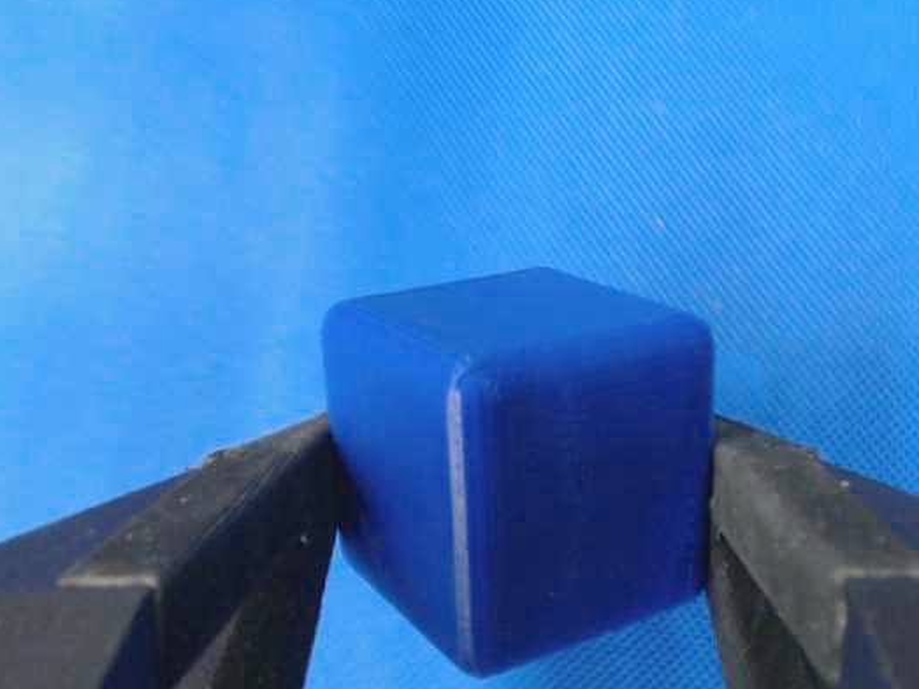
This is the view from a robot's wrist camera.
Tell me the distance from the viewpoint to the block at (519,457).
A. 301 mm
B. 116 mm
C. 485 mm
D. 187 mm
B.

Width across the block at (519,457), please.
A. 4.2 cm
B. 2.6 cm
A.

